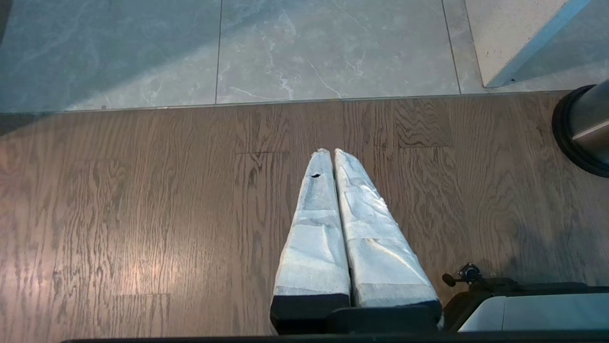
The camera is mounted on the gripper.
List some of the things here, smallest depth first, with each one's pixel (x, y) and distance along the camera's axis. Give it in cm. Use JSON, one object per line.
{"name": "white panel", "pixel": [506, 34], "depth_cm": 68.2}
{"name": "metal trash can", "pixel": [580, 123], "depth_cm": 68.8}

